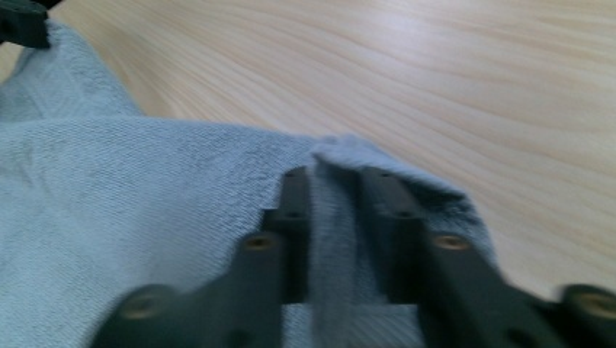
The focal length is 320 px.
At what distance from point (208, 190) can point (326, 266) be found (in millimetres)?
73

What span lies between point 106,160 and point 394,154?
0.152m

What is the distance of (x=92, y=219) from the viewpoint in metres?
0.166

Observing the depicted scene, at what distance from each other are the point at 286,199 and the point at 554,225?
0.105 m

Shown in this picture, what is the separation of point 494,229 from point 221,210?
0.109 meters

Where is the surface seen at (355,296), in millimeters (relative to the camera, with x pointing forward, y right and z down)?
(92, 14, 36)

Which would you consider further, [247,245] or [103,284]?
[103,284]

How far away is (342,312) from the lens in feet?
0.295

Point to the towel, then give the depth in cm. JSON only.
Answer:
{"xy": [146, 218], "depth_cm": 15.1}

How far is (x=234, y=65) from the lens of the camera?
0.225 m

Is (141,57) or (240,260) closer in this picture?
(240,260)

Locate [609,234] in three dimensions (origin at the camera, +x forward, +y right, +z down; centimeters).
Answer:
(11.2, 10.7, 2.2)

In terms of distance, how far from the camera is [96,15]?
34.9 centimetres

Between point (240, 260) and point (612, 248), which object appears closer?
point (240, 260)

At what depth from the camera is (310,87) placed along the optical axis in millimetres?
193

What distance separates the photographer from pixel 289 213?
0.255 feet

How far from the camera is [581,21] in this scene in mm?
162

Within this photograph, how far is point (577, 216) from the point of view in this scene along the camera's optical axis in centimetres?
11.7
